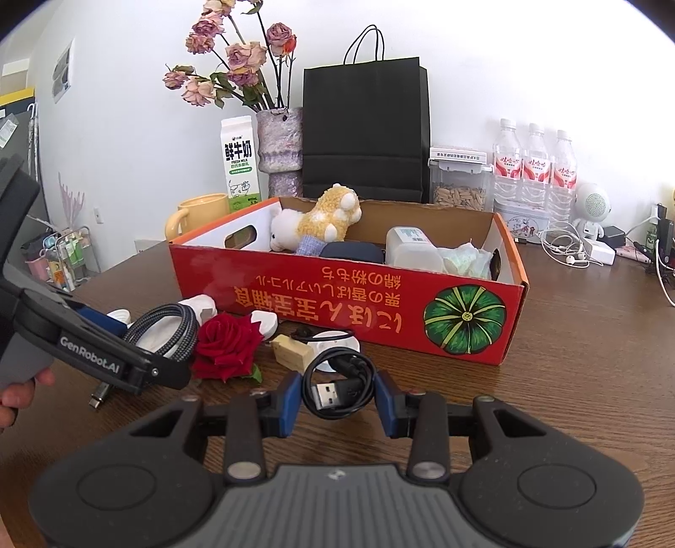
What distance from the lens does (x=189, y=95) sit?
49.9 cm

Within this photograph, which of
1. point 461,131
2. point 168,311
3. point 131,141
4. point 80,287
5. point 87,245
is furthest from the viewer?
point 87,245

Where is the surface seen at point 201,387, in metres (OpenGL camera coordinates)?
(-0.101, -0.061, -0.212)

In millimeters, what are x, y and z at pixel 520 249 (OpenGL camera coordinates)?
(300, 91, -449)

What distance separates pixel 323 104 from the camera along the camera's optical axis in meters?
0.54

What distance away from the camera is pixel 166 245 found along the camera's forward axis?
0.54 metres

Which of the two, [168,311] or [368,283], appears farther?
[168,311]

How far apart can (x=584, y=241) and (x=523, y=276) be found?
41.2 cm

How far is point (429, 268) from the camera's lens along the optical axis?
0.25 metres

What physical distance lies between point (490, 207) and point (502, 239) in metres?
0.30

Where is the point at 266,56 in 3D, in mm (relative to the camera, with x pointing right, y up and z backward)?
(-160, 558, -529)

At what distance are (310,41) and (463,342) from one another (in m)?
0.77

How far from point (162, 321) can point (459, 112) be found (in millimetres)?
651

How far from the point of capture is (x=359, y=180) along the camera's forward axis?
587 millimetres

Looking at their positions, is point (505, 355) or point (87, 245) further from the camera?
point (87, 245)

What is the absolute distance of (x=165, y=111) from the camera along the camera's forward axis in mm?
820

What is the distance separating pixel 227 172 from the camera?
2.027 ft

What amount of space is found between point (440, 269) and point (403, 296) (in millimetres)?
55

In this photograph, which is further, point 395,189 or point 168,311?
point 395,189

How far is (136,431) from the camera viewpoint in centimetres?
6.5

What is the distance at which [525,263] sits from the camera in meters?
0.40

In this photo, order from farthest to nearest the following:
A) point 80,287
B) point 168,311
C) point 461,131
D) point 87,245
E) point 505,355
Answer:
1. point 87,245
2. point 461,131
3. point 80,287
4. point 168,311
5. point 505,355

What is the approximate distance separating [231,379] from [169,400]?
5.1cm
